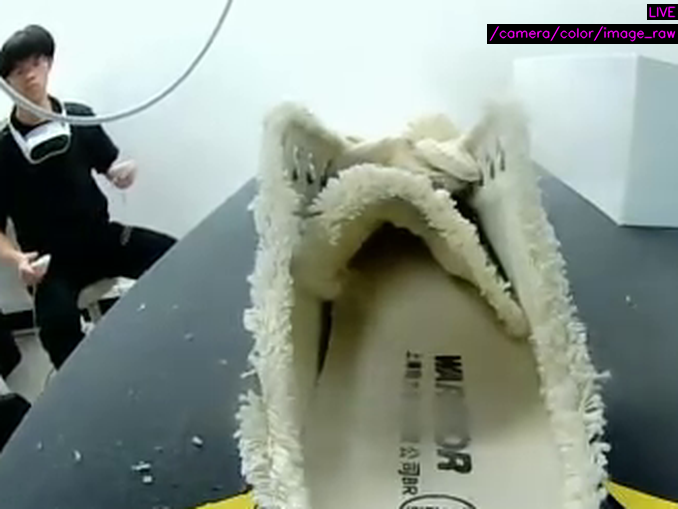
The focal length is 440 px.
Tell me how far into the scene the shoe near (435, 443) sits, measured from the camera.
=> That's 3.6 inches.
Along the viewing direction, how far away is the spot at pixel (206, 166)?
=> 67.9 inches or so.
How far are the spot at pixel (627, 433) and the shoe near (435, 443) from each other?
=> 3.3 inches or so.
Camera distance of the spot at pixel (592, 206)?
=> That's 13.5 inches.
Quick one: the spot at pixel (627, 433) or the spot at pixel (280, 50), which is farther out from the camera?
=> The spot at pixel (280, 50) is farther.
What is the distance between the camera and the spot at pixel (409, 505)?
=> Maybe 3.1 inches.
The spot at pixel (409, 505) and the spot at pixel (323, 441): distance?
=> 1.0 inches or so.
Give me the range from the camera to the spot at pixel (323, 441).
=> It's about 3.7 inches away.
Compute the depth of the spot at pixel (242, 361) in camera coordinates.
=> That's 7.5 inches.
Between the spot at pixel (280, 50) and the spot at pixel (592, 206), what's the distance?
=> Roughly 56.0 inches.
